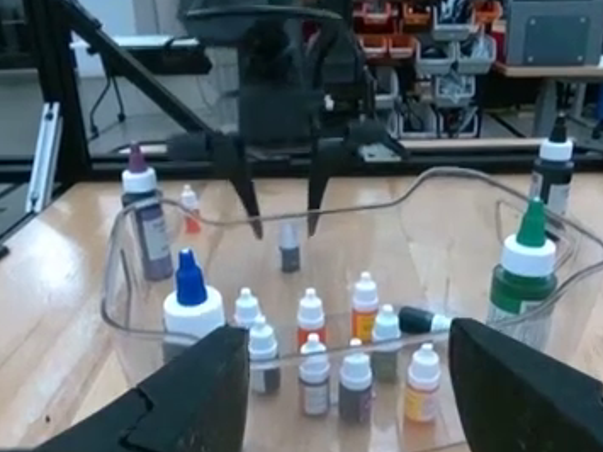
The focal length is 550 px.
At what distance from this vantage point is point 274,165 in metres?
0.73

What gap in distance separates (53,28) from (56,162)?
0.16m

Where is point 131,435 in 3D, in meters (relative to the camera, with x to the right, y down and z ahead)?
(-0.019, 0.023, 0.060)

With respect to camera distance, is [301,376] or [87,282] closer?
[301,376]

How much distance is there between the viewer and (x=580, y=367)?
35.8 cm

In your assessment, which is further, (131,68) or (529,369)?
(131,68)

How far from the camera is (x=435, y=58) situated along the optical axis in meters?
2.16

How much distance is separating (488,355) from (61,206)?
663 millimetres

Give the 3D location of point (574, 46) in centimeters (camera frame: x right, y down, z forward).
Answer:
(99.2, -65.0, 202.3)

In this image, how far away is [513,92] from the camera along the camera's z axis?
2379 millimetres

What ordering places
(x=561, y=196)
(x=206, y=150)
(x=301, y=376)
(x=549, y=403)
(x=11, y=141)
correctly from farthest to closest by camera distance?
(x=11, y=141), (x=561, y=196), (x=206, y=150), (x=301, y=376), (x=549, y=403)

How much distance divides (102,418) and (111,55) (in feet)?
2.29

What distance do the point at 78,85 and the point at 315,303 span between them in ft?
1.68

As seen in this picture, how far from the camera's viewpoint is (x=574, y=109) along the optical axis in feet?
10.71

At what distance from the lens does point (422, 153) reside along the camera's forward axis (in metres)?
0.75

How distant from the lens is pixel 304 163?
28.85 inches

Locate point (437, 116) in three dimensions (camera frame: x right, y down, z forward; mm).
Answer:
(543, -438, 2232)

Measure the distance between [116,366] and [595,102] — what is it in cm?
340.0

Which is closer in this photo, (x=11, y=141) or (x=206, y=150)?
(x=206, y=150)

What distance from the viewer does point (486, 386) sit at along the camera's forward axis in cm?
8.9

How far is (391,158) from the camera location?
28.47 inches

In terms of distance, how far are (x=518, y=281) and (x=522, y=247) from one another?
0.02 m

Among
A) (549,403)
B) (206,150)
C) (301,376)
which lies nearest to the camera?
(549,403)
